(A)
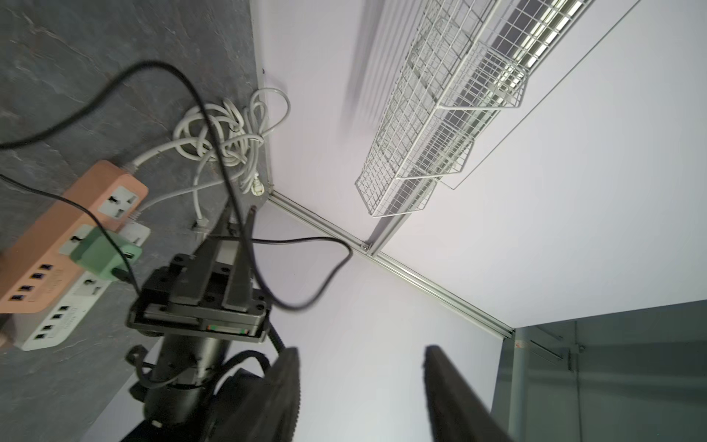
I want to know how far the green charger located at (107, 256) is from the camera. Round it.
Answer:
27 centimetres
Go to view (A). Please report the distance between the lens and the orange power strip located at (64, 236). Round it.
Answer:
25 centimetres
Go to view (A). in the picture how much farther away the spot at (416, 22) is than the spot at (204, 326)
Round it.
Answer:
16 centimetres
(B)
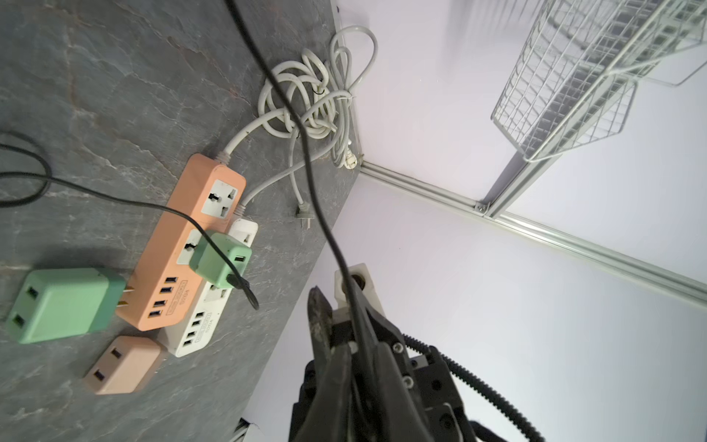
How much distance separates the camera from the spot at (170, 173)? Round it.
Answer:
23 centimetres
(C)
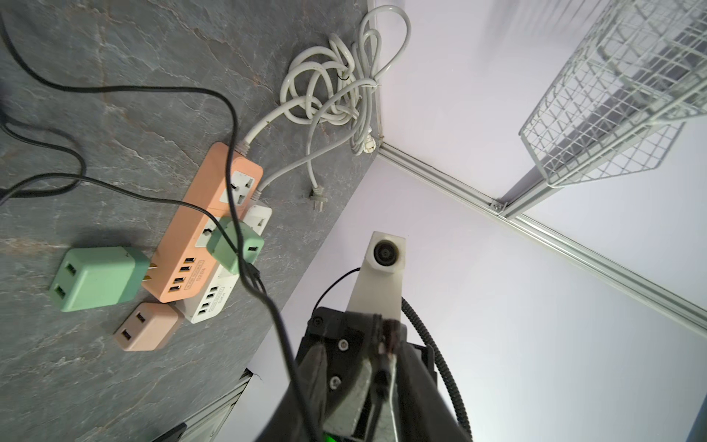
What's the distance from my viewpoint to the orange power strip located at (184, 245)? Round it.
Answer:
24 centimetres
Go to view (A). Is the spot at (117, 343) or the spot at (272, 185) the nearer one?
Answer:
the spot at (117, 343)
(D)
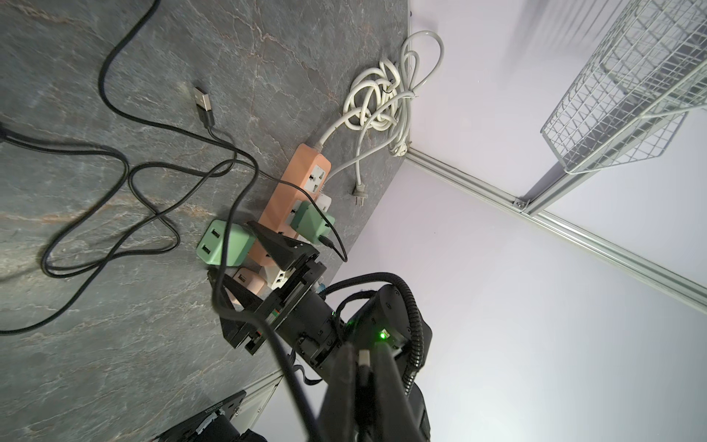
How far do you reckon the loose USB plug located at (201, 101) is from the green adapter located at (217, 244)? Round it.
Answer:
13 centimetres
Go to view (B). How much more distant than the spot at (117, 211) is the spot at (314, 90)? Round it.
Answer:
17 centimetres
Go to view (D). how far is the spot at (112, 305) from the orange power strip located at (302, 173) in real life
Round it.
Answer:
22 centimetres
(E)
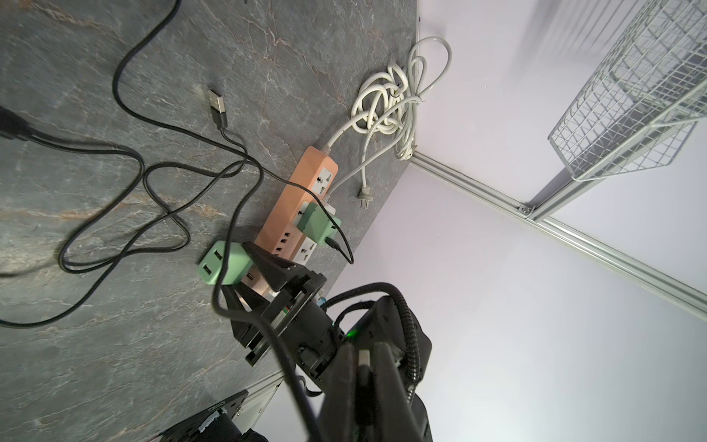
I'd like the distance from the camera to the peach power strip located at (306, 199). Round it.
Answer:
33 centimetres
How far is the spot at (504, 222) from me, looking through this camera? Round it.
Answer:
76 centimetres
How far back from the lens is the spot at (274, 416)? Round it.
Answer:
75 centimetres
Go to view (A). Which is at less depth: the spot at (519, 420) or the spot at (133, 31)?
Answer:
the spot at (133, 31)
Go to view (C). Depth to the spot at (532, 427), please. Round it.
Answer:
60 centimetres
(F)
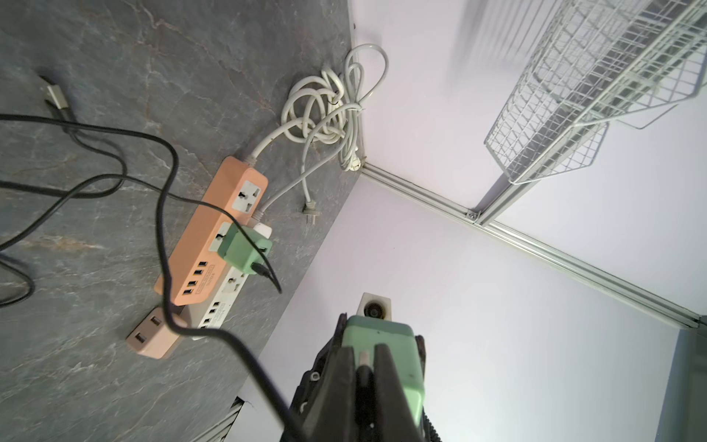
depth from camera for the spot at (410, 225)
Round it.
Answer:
78 centimetres
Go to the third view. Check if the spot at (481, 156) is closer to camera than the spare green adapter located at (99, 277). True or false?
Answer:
false
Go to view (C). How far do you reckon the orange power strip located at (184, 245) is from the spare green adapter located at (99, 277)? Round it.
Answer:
6 centimetres
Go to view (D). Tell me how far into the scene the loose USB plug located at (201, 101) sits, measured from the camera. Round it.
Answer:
19 centimetres
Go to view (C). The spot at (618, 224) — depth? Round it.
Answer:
51 centimetres
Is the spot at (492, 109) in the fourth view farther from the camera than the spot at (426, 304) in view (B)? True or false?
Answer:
false
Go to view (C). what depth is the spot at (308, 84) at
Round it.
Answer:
32 centimetres
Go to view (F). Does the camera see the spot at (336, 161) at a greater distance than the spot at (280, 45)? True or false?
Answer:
true
